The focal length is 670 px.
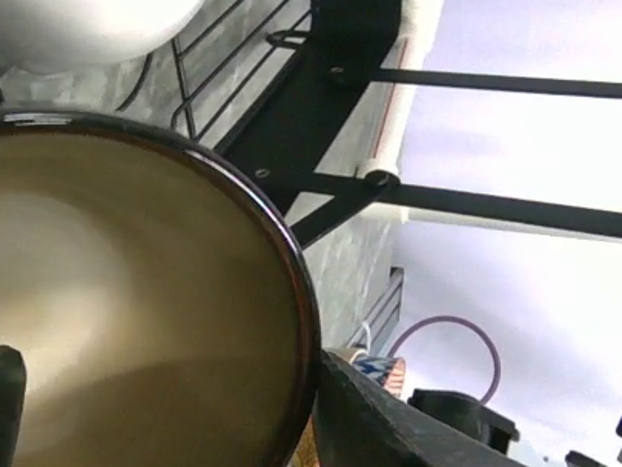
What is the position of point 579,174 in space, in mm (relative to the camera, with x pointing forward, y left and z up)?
(772, -280, 61)

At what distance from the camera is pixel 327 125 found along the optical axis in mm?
304

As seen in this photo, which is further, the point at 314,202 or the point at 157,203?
the point at 314,202

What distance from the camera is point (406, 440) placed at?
9.3cm

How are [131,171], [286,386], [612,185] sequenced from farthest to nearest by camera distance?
[612,185] → [286,386] → [131,171]

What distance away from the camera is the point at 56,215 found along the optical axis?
118mm

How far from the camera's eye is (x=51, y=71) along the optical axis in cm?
16.1

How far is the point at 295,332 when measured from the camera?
13.4cm

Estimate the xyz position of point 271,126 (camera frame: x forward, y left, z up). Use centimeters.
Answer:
(30.6, 1.9, 4.8)

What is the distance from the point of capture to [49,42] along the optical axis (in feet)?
0.471

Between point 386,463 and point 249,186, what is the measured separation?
53 millimetres

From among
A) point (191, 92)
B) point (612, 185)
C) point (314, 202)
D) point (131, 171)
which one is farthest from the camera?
point (612, 185)

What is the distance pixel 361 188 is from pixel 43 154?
0.151m

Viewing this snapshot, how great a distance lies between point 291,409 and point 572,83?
221mm

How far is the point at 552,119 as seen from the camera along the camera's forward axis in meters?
0.767

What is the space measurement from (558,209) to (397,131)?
0.394 m

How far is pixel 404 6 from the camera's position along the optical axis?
369 millimetres

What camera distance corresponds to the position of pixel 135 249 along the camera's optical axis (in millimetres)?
128

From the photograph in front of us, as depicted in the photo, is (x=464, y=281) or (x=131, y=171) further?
(x=464, y=281)

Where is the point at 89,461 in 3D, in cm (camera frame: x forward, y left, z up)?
(13.8, 4.9, -5.1)

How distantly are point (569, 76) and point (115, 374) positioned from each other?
2.322 ft

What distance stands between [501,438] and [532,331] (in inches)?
11.27
